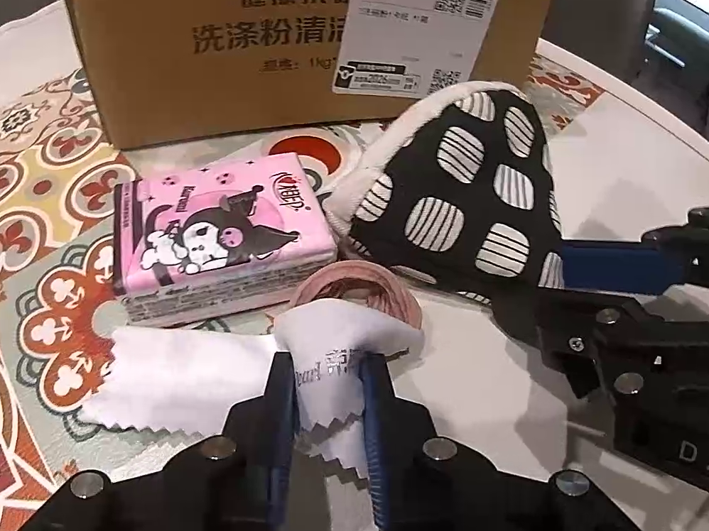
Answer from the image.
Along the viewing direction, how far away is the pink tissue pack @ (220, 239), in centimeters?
Depth: 13.0cm.
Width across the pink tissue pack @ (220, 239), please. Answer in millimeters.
About 67mm, judging by the image.
